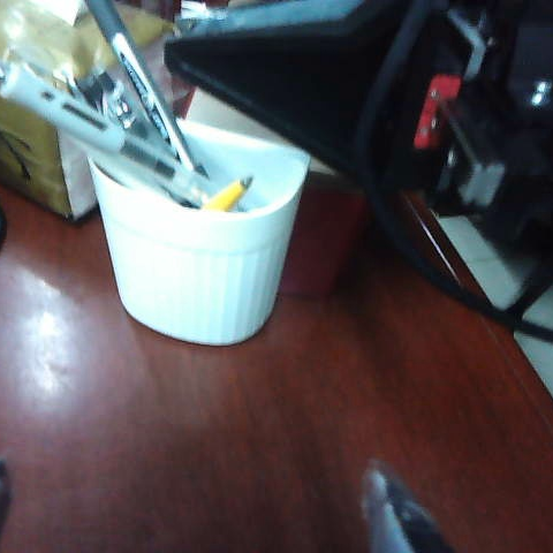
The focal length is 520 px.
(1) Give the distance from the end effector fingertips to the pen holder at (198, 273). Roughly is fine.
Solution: Something like 5 in.
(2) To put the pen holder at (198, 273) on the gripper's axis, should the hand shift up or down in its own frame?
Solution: Go down.
